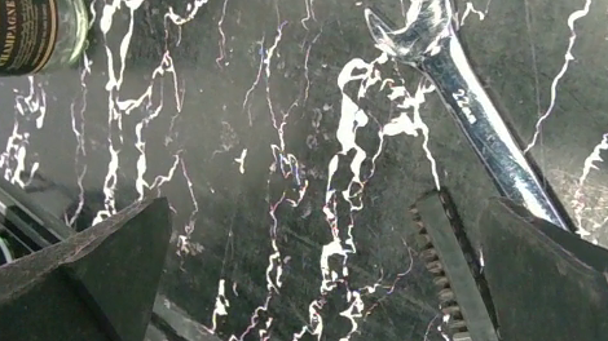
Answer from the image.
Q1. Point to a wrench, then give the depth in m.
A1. (467, 124), 0.26 m

